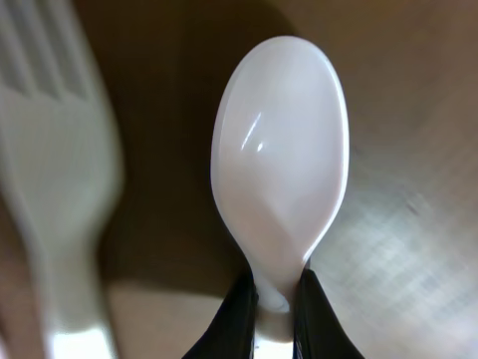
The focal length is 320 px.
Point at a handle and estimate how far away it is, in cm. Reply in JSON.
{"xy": [76, 329], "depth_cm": 9.8}
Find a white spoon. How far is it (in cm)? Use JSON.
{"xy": [280, 136], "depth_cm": 7.8}
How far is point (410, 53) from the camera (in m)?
0.078
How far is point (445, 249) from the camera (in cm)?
9.9
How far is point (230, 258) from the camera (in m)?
0.094
